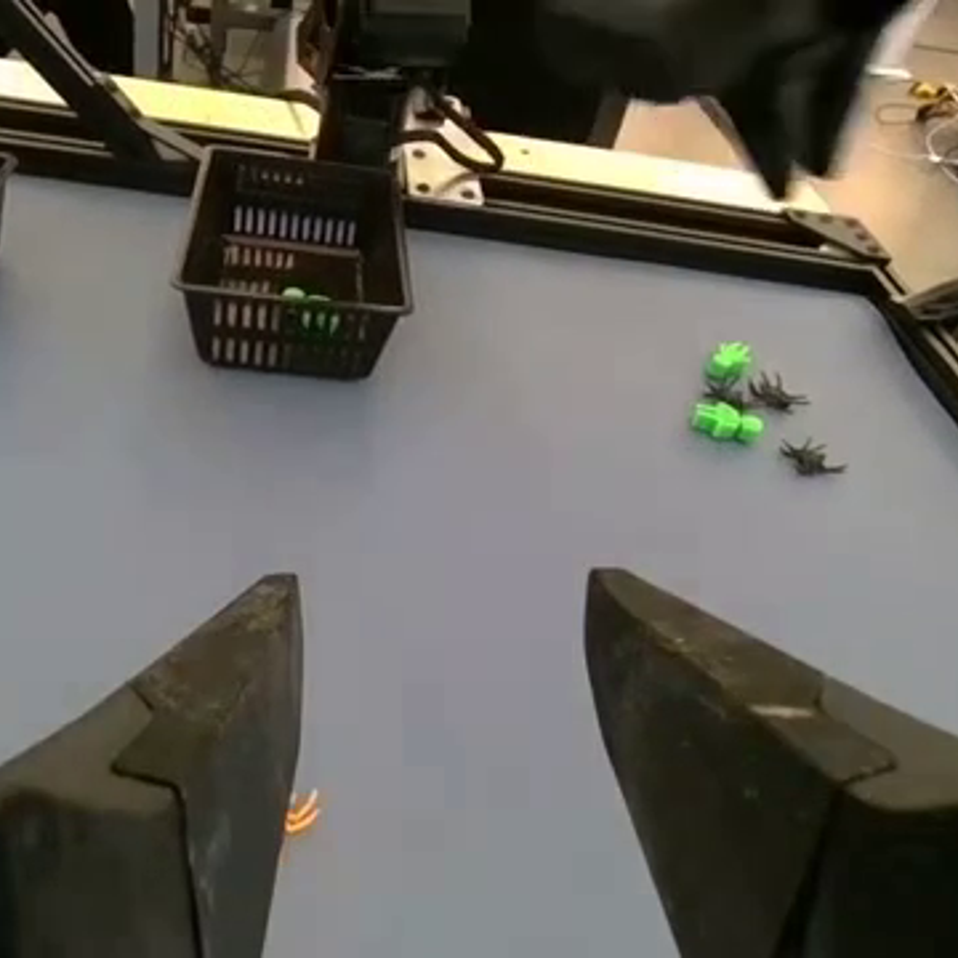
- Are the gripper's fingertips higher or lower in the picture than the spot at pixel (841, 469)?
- lower
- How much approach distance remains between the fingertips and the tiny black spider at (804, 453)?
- approx. 0.331 m
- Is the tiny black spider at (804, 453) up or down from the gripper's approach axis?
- down
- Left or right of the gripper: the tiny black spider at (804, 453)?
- right
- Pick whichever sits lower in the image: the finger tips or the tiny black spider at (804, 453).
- the finger tips
